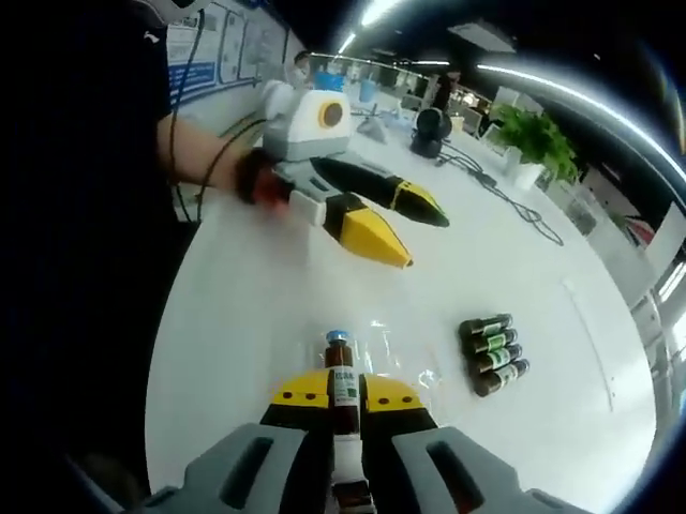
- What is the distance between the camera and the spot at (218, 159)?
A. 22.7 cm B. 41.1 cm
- A. 22.7 cm
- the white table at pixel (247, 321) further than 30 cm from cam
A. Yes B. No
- B. No
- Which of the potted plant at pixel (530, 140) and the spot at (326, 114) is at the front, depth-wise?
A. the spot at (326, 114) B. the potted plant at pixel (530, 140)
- A. the spot at (326, 114)
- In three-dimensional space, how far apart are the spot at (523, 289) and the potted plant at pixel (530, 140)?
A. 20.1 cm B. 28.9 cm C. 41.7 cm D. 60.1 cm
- D. 60.1 cm
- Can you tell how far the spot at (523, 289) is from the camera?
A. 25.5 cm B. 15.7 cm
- A. 25.5 cm
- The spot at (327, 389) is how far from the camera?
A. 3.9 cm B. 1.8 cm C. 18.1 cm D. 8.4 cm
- D. 8.4 cm
